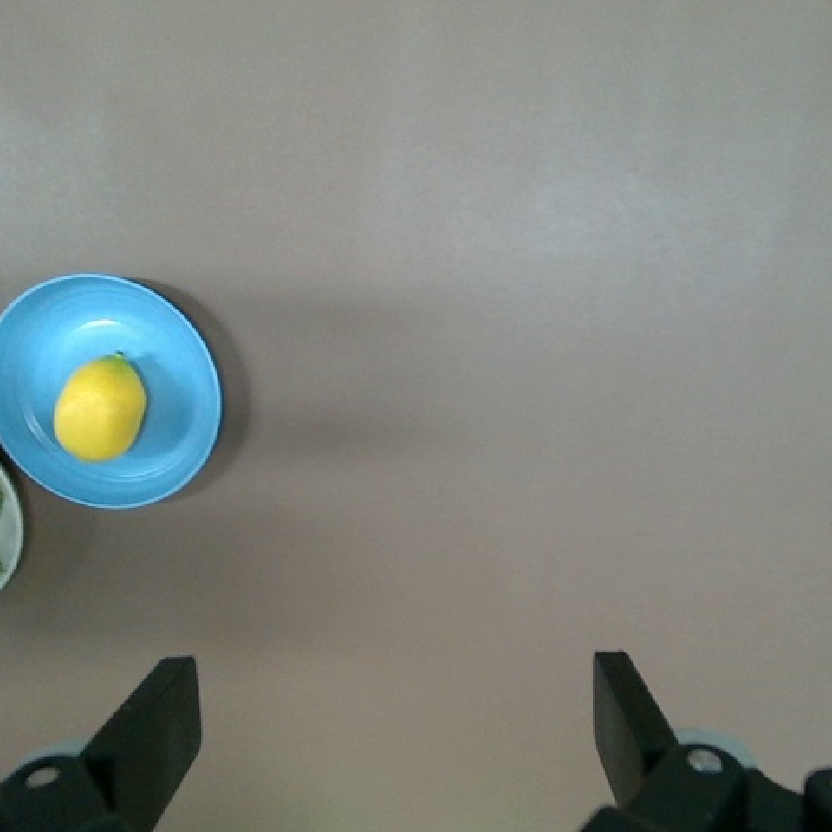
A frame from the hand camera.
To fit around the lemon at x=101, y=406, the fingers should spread 8.2 centimetres.
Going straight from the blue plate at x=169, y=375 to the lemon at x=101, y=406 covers 6.6 centimetres.
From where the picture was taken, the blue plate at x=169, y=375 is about 56.8 centimetres away.
